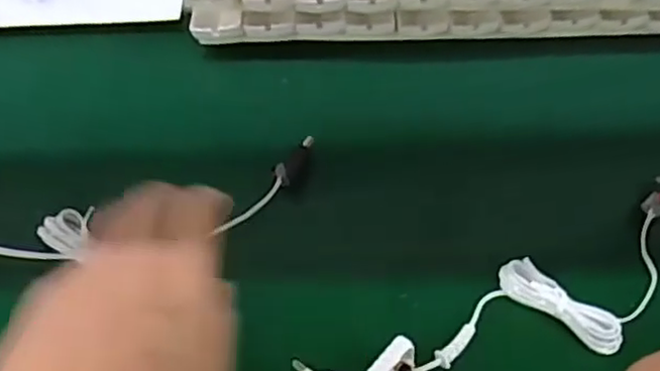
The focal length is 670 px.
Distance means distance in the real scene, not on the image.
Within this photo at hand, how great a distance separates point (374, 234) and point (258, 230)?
9.7cm

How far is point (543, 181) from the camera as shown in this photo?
52.5 centimetres

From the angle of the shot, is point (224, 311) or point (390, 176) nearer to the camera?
point (224, 311)

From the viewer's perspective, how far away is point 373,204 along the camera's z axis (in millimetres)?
571

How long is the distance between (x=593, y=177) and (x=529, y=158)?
0.184 feet

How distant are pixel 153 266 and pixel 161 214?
39 millimetres

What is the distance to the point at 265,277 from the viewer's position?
54.6cm

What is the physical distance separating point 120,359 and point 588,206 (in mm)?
372

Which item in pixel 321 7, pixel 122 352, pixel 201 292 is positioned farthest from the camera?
pixel 321 7

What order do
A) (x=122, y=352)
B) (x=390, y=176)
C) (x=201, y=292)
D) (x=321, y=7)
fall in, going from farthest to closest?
(x=390, y=176) → (x=321, y=7) → (x=201, y=292) → (x=122, y=352)

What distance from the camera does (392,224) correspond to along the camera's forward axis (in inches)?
22.18

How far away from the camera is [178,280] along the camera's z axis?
0.946ft

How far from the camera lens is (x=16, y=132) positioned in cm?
61.2

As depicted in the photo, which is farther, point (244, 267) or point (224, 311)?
point (244, 267)

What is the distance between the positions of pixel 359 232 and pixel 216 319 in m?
0.285

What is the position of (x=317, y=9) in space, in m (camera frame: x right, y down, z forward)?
(-0.009, -0.133, 0.518)

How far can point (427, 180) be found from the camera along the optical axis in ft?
1.859

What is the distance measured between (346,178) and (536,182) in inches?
6.27

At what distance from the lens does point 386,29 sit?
53.4cm

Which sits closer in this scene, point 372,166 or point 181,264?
point 181,264

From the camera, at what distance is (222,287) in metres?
0.301

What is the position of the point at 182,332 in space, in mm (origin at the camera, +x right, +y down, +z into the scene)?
(-59, 59, 274)

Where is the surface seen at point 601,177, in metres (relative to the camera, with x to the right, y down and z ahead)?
(0.206, -0.006, 0.496)
